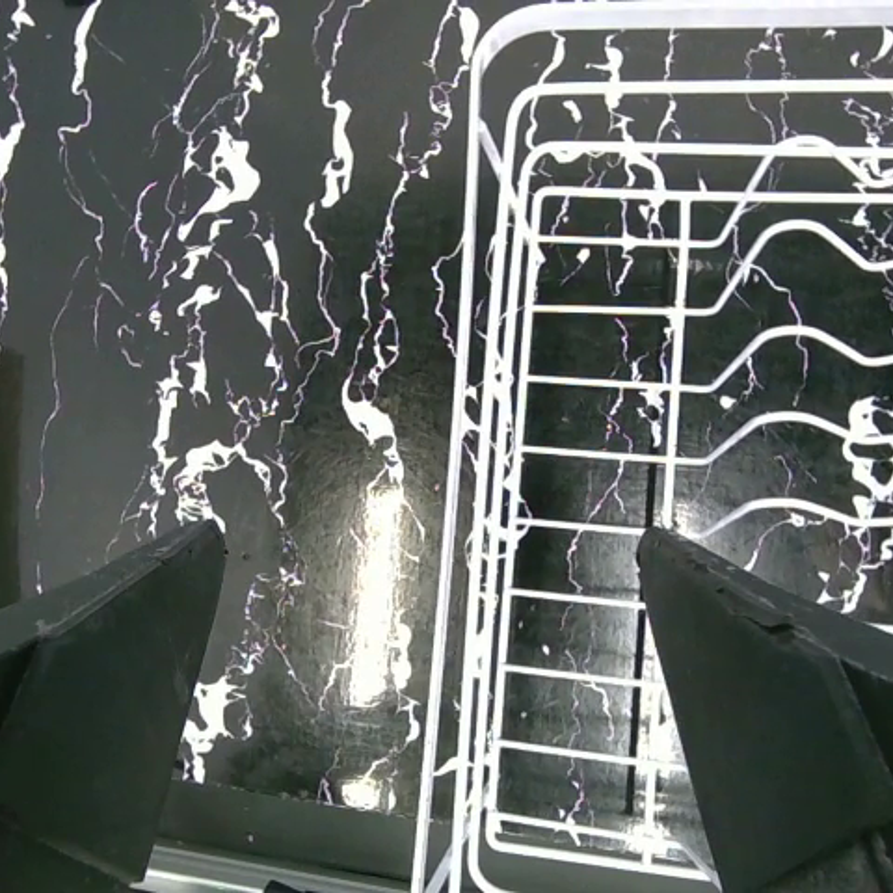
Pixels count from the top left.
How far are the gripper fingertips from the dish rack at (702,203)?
roughly 24.3 centimeters
